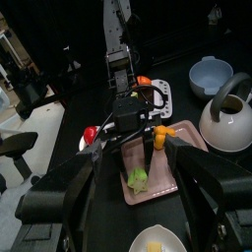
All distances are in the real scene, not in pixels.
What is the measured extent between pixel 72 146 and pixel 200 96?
465 millimetres

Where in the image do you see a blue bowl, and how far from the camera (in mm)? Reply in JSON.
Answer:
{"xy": [211, 74], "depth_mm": 559}

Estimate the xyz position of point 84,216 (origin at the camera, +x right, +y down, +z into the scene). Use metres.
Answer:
(-0.029, 0.046, 0.103)

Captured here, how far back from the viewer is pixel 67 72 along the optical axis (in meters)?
0.864

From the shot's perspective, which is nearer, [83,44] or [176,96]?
[176,96]

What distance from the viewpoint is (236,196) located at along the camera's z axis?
0.232 ft

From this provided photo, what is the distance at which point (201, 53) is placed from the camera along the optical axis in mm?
672

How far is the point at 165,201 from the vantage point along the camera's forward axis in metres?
0.369

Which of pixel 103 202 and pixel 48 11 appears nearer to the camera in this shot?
pixel 103 202

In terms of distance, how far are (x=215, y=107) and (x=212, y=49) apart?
1.323ft

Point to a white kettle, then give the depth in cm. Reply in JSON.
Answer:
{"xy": [229, 113], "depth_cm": 40.7}

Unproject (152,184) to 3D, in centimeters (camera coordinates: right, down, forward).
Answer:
(6.5, 11.4, 39.5)

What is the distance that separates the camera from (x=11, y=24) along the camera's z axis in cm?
71.7

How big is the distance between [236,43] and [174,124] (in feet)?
1.446

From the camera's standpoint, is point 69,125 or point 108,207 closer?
point 108,207

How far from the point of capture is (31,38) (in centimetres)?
76.7

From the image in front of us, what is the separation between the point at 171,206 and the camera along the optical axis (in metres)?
0.359

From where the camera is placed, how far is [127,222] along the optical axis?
1.195 ft

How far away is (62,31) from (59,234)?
2.870 feet
